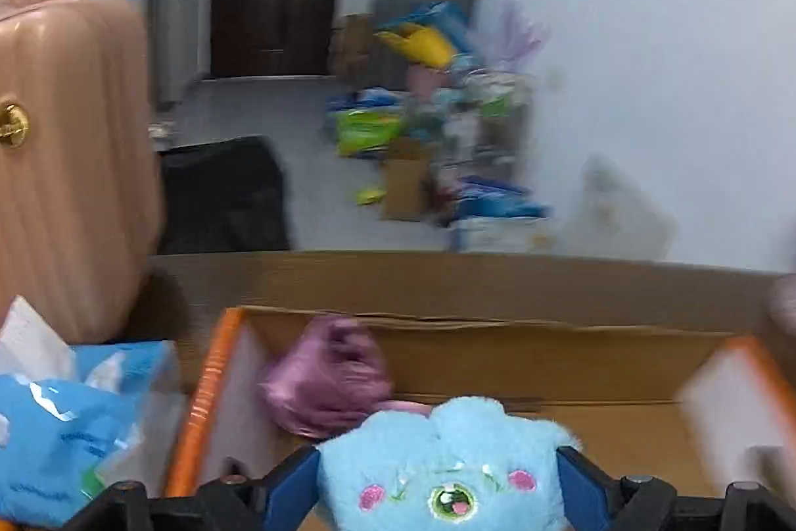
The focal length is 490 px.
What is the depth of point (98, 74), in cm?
19.8
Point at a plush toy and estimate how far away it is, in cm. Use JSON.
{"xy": [445, 505], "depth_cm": 12.2}
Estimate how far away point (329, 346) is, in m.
0.240
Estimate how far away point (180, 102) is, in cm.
309.1
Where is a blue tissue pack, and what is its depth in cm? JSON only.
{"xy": [50, 436], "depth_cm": 17.2}
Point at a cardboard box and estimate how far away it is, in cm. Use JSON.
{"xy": [606, 357], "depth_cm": 30.2}
